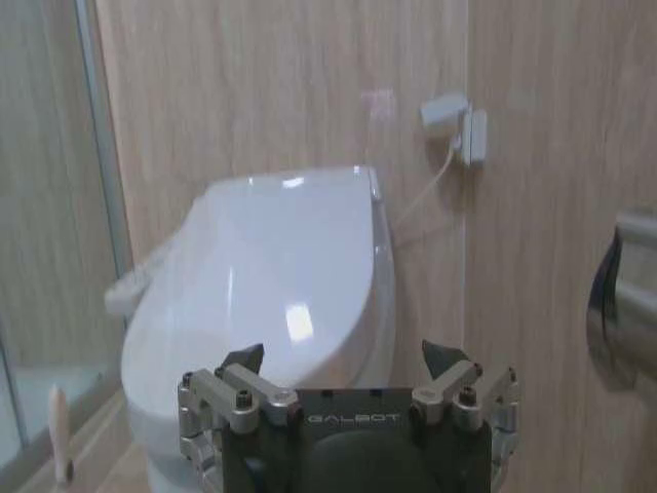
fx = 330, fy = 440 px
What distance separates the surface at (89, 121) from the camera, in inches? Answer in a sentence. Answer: Relative to the camera, the surface at (89, 121) sits at a depth of 36.0 in.
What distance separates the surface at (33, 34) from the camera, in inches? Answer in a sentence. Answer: Relative to the camera, the surface at (33, 34) sits at a depth of 31.8 in.
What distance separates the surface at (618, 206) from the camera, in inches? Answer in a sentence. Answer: Relative to the camera, the surface at (618, 206) sits at a depth of 15.1 in.
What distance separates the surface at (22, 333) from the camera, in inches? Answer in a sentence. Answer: Relative to the camera, the surface at (22, 333) sits at a depth of 30.9 in.
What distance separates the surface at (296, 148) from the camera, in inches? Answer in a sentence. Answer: Relative to the camera, the surface at (296, 148) sits at a depth of 36.4 in.
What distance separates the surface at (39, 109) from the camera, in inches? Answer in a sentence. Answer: Relative to the camera, the surface at (39, 109) sits at a depth of 32.3 in.
